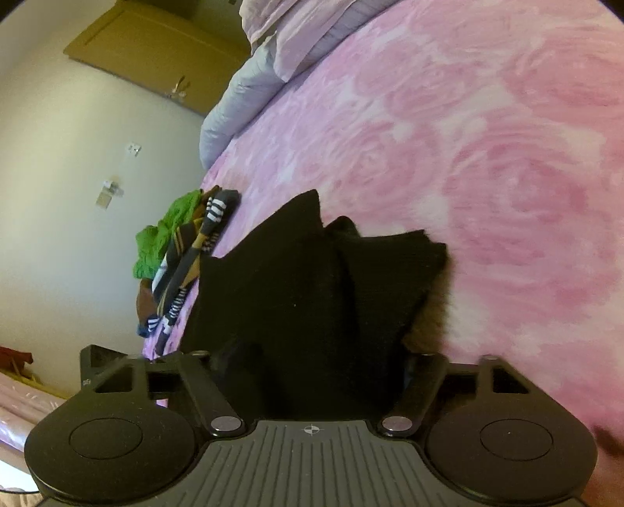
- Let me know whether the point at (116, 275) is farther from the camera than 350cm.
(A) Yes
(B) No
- B
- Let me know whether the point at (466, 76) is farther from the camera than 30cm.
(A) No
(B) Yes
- A
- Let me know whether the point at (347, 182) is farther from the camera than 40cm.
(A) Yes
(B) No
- B
